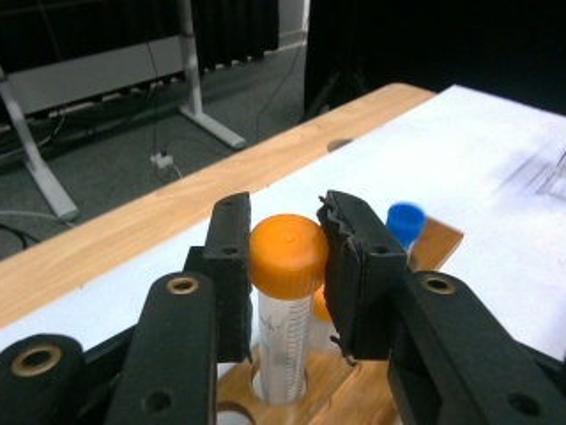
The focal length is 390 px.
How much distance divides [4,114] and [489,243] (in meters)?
2.054

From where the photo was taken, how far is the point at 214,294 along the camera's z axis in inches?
2.71

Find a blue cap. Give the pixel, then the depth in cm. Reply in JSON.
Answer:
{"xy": [405, 220], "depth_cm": 17.7}

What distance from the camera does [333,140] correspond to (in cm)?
51.7

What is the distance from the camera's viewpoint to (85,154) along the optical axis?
5.204 feet

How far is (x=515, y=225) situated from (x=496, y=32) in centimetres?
89.2

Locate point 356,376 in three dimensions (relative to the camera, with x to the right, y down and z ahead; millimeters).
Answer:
(42, 96, 228)

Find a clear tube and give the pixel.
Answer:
(282,349)

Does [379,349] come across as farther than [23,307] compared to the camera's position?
No

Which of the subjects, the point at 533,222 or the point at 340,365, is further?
the point at 533,222

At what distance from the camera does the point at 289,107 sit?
6.502 feet

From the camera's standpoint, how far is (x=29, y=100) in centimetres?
135.0

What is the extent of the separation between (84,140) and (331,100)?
1.116 metres

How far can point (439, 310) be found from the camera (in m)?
0.066

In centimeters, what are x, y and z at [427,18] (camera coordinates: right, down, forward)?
(42.9, -58.1, 118.6)

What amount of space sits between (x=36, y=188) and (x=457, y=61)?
1.507 metres

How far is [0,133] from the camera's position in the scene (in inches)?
66.21

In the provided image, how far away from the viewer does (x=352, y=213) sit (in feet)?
0.297

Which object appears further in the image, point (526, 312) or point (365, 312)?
point (526, 312)
